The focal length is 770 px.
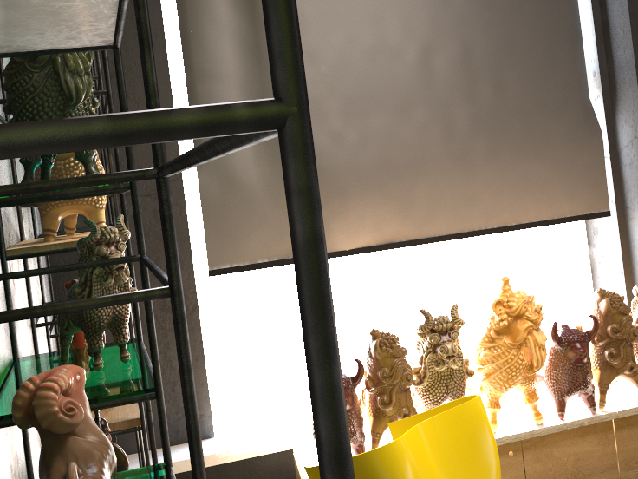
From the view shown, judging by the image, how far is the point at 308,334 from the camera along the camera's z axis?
0.84 ft

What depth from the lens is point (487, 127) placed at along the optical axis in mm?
3948

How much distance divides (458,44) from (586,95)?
2.59 ft

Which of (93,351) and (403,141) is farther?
(403,141)

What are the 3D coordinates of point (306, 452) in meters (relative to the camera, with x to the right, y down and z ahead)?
(-0.06, 0.91, 3.37)

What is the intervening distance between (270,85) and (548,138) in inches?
59.5

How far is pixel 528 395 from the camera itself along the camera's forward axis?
338cm

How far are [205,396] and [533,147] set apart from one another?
2079mm

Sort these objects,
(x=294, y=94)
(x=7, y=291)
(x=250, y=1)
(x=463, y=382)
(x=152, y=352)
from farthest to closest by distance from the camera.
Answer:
(x=250, y=1) → (x=463, y=382) → (x=7, y=291) → (x=152, y=352) → (x=294, y=94)

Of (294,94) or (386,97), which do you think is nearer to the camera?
(294,94)

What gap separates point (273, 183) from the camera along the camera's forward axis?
364 centimetres

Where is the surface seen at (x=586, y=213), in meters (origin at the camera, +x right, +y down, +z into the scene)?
(1.42, -0.14, 4.14)

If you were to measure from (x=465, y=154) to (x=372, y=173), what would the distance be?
518 millimetres

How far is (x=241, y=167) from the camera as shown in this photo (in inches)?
141

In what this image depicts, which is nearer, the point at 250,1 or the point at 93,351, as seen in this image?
the point at 93,351

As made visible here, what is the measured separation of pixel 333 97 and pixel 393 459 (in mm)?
1917

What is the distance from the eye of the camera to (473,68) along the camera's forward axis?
3.92 meters

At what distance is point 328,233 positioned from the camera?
372 centimetres

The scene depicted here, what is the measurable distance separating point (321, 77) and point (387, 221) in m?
0.78

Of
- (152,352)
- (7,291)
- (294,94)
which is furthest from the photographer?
(7,291)

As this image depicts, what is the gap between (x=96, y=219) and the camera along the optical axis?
1803mm

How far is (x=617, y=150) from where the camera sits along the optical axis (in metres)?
4.17

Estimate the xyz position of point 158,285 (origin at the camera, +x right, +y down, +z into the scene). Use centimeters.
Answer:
(-74, 21, 350)
